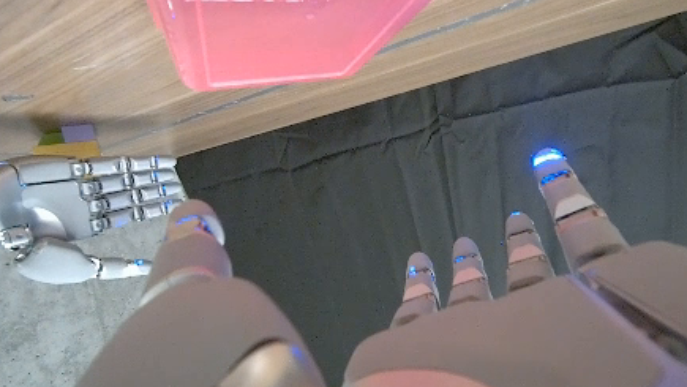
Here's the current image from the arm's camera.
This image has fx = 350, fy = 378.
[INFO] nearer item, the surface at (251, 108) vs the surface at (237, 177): The surface at (251, 108).
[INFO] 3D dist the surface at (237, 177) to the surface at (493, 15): 77.9 cm.
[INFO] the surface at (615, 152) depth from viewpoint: 61.3 cm.
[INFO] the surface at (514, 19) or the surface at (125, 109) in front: The surface at (514, 19).
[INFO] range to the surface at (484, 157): 71.1 cm.
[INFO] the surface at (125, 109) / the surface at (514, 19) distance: 46.7 cm.
